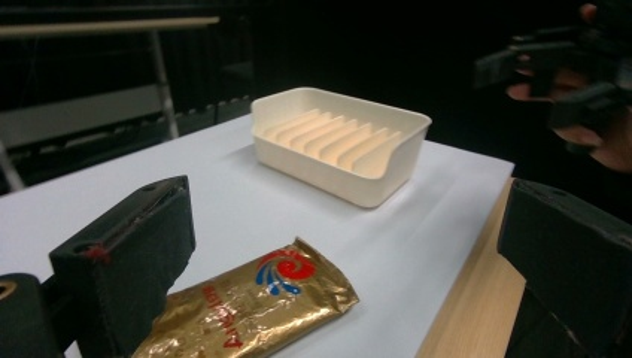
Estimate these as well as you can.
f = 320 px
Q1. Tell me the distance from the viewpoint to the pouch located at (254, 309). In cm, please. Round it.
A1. 25 centimeters.

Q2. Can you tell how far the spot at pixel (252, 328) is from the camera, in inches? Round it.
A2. 9 inches.

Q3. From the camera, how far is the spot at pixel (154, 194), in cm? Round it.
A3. 8 centimeters.

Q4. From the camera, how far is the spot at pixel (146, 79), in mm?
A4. 1785 millimeters.

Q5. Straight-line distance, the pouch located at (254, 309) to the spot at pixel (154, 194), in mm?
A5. 201 millimeters.

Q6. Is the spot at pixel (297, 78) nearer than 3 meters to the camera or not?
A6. Yes.

